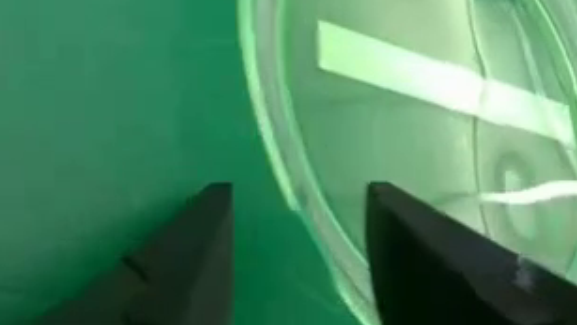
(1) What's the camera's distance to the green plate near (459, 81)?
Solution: Approx. 15.6 centimetres
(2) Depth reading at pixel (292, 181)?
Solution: Approx. 11.7 centimetres
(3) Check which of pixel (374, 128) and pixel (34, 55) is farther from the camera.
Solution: Pixel (374, 128)
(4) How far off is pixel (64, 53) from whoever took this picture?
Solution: Approx. 9.4 centimetres
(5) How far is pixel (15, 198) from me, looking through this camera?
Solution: Approx. 8.7 centimetres
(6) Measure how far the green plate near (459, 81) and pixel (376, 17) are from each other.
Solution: Approx. 3.0 centimetres
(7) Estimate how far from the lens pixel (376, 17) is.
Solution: Approx. 14.2 centimetres
